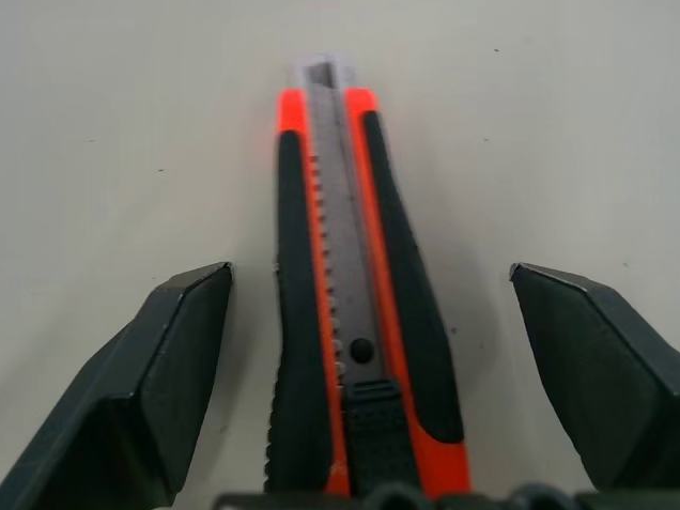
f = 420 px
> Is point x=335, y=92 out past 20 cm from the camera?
no
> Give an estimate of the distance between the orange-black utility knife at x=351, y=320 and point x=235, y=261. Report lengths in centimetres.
4 cm
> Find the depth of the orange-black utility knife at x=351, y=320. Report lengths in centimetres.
9 cm
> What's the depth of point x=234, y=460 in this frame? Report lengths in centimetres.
9 cm
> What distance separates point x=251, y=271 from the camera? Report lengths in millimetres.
106 mm
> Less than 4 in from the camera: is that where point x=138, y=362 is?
yes
